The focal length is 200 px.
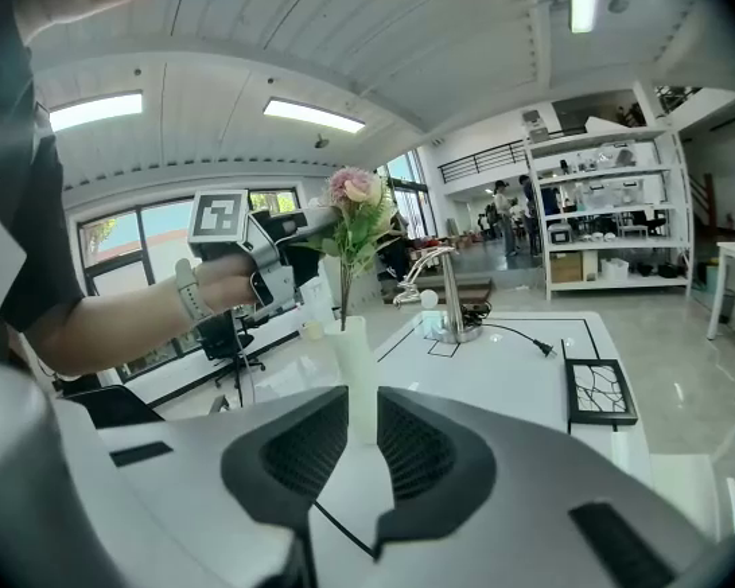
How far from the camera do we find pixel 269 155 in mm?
2601

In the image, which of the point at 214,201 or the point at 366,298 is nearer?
the point at 214,201

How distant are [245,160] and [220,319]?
7.838 feet

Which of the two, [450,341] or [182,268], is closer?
[182,268]

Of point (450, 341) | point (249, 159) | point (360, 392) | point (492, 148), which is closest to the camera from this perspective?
point (360, 392)

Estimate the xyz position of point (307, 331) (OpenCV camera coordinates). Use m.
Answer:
(-0.867, 0.549, 2.857)

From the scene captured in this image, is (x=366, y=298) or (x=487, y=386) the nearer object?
(x=487, y=386)

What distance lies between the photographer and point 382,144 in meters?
3.18

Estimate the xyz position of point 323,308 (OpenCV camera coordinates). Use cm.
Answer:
(-69.9, 23.8, 320.3)

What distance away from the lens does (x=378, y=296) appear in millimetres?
4009

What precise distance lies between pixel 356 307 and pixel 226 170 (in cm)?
303.1

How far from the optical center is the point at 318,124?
2.23 meters

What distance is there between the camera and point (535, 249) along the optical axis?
11.279 feet

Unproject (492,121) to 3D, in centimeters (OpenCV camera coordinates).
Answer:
(388.7, -532.1, 455.9)

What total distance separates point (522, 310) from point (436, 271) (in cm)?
204.6

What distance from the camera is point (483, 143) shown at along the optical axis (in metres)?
5.01

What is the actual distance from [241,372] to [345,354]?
2.75 m

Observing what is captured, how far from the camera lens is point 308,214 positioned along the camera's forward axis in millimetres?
243

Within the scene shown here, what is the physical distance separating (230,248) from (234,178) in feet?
11.24

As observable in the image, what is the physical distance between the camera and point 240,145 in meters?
2.08

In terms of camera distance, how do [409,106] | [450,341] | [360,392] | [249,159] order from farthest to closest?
1. [249,159]
2. [409,106]
3. [450,341]
4. [360,392]

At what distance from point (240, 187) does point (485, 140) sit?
272.36 inches

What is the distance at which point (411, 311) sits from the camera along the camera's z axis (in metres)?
3.08
